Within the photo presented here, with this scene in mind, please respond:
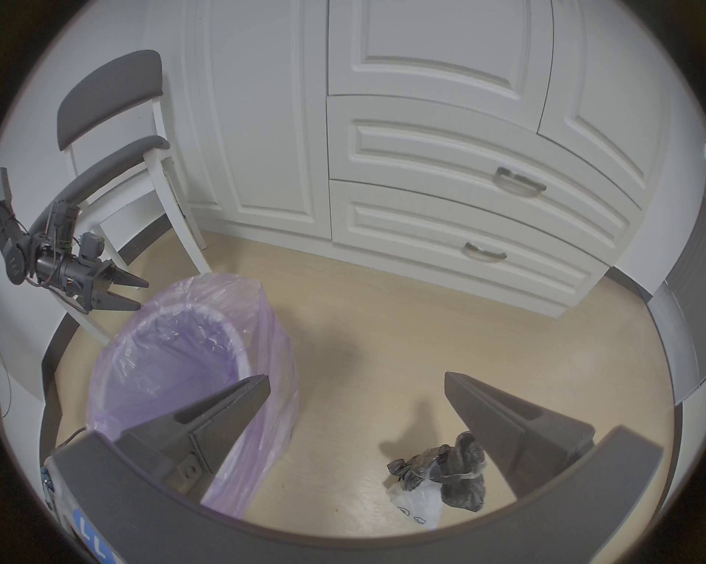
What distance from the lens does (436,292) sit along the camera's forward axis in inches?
20.86

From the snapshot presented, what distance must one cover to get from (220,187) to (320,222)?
39.5 centimetres

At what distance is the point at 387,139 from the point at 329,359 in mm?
467

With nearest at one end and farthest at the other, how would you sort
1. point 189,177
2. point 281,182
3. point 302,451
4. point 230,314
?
1. point 230,314
2. point 302,451
3. point 281,182
4. point 189,177

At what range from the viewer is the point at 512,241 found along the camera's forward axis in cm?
35.7

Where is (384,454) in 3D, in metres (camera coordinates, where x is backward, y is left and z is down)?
(-0.266, -0.058, 0.308)

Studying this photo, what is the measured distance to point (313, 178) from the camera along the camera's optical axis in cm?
42.4

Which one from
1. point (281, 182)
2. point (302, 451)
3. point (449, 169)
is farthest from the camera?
point (281, 182)

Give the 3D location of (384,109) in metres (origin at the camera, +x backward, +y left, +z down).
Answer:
(-0.273, -0.059, -0.319)

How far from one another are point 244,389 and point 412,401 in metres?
0.366

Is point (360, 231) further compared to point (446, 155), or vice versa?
point (360, 231)

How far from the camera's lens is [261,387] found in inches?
3.22

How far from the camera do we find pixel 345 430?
297mm

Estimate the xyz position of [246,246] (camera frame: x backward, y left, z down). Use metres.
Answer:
(-0.664, 0.407, -0.137)

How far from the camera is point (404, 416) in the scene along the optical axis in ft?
1.029

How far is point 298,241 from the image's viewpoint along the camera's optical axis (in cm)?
60.4

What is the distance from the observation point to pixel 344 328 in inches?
17.73

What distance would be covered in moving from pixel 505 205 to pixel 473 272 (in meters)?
0.195

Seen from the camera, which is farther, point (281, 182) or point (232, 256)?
point (232, 256)

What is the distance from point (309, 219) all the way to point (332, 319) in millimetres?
283

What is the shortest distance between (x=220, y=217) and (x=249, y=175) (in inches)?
11.13

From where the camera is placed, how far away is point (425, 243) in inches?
17.90
